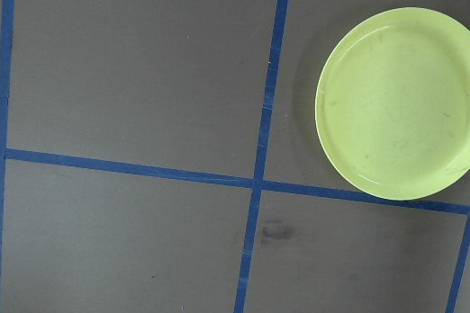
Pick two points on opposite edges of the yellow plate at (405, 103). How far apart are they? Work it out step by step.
True size ≈ 18.5 cm
Edges: (406, 8), (406, 199)
Apparent size = 199 - 8 = 191 px
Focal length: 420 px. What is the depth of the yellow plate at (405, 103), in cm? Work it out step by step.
Distance = focal length · true size / apparent size = 420 · 18.5 / 191 = 40.7 cm
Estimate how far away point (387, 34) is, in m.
0.404
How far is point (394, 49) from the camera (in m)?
0.408
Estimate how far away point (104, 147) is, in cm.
39.9
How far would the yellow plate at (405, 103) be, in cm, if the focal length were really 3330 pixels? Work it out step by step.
Distance = focal length · true size / apparent size = 3330 · 18.5 / 191 = 322.5 cm
